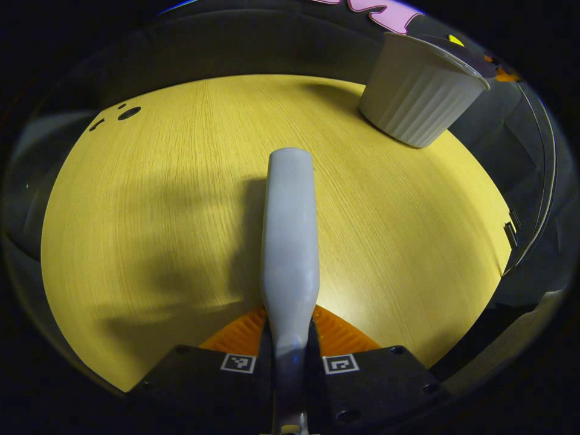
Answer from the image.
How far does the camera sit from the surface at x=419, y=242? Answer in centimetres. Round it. 20 cm
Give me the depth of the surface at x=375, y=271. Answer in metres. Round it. 0.17 m
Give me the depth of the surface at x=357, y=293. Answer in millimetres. 159 mm
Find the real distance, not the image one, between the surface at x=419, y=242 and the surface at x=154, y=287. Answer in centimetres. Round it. 29 cm
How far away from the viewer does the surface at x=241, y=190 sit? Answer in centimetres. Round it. 18 cm
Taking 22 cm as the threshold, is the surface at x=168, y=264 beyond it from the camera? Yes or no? No
